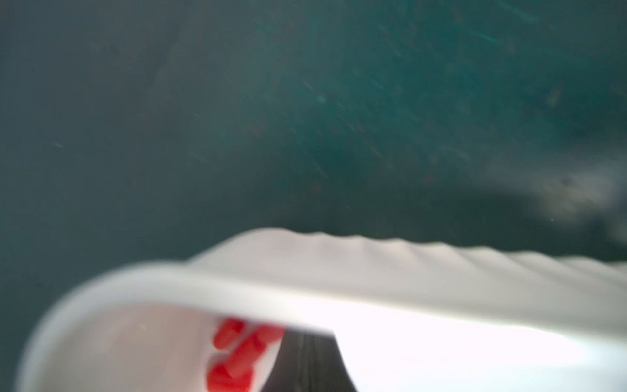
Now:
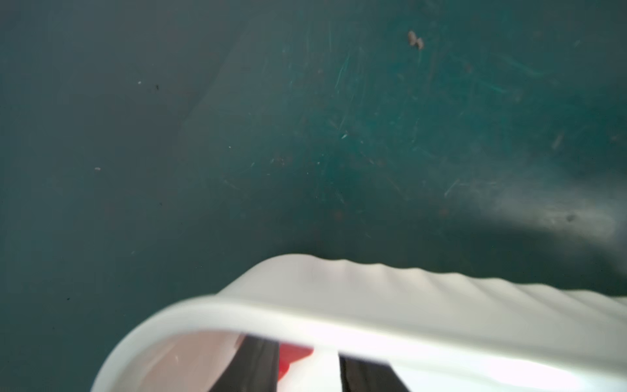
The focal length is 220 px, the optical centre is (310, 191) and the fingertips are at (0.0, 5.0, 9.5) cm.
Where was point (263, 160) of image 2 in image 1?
[234, 130]
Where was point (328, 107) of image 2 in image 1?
[303, 67]
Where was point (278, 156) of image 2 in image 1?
[251, 125]
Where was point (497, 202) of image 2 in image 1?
[486, 167]
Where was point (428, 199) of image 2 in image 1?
[413, 166]
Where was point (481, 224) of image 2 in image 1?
[470, 191]
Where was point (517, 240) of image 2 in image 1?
[508, 207]
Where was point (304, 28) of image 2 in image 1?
out of view
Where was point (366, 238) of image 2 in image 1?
[349, 211]
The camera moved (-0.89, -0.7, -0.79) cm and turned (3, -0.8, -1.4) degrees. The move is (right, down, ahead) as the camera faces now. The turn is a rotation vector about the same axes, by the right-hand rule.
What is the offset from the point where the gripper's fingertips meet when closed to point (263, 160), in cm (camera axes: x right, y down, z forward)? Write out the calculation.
In image 1: (234, 130)
Lens distortion: small
Without the rotation = (234, 130) rotated by (-3, 0.8, 1.4) degrees = (240, 141)
Disparity in x = 240 − 263 = -23 px
Pixels from centre = 240 − 310 = -70 px
Depth = (focal length × move right − pixels from centre × move ahead) / disparity = (220 × (-0.89) − (-70) × (-0.79)) / (-23) = (-195.8 − 55.3) / (-23) = -251.1 / (-23) = 10.9 cm
Right of the camera = (x − centre x) × depth / focal length = (263 − 310) × 10.9 / 220 = -2.3 cm
Down from the camera = (y − centre y) × depth / focal length = (160 − 191) × 10.9 / 220 = -1.5 cm
Offset = (right, down, depth) − fingertips = (-2.3, -1.5, 10.9) − (0.0, 5.0, 9.5) = (-2.3, -6.5, 1.4) cm
Between the fingers? no
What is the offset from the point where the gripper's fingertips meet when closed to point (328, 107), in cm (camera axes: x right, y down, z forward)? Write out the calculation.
In image 1: (303, 67)
Lens distortion: small
Without the rotation = (303, 67) rotated by (-3, 0.8, 1.4) degrees = (309, 82)
Disparity in y = 82 − 107 = -25 px
Pixels from centre = 82 − 191 = -109 px
Depth = (focal length × move down − pixels from centre × move ahead) / disparity = (220 × (-0.7) − (-109) × (-0.79)) / (-25) = (-154 − 86.11) / (-25) = -240.11 / (-25) = 9.6 cm
Right of the camera ≈ 0.8 cm
Down from the camera ≈ -3.4 cm
Offset = (right, down, depth) − fingertips = (0.8, -3.4, 9.6) − (0.0, 5.0, 9.5) = (0.8, -8.4, 0.1) cm
Between the fingers? no
